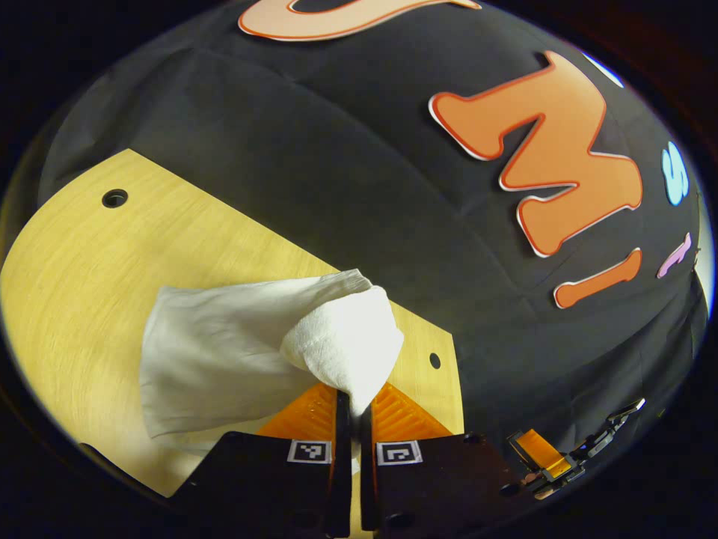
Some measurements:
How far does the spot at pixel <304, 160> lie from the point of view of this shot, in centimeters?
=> Around 34.7 centimeters.
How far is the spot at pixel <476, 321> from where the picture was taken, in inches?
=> The depth is 23.9 inches.
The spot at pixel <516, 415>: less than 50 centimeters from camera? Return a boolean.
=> false
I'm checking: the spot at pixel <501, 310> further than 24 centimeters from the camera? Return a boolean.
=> true
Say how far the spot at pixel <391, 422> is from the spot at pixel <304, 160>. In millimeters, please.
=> Straight line: 396 millimeters.
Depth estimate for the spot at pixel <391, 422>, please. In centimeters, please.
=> The depth is 8.3 centimeters.
